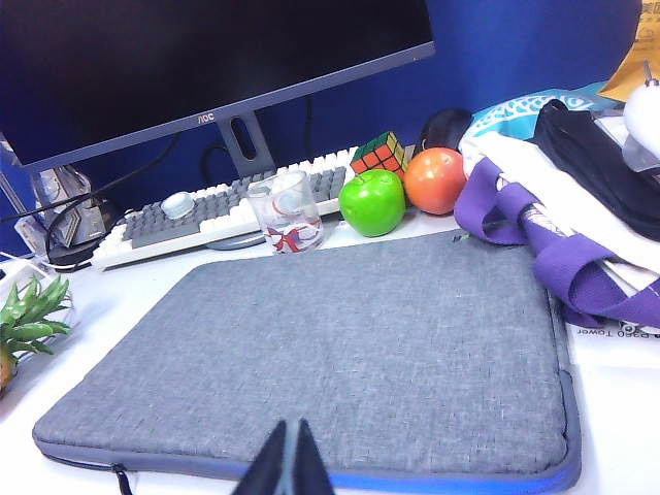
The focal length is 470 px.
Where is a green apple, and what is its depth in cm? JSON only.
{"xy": [372, 200], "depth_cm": 54.5}
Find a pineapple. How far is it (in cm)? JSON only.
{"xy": [26, 327], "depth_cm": 51.9}
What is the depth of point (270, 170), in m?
0.768
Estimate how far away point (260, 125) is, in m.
0.739
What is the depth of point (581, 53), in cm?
65.3
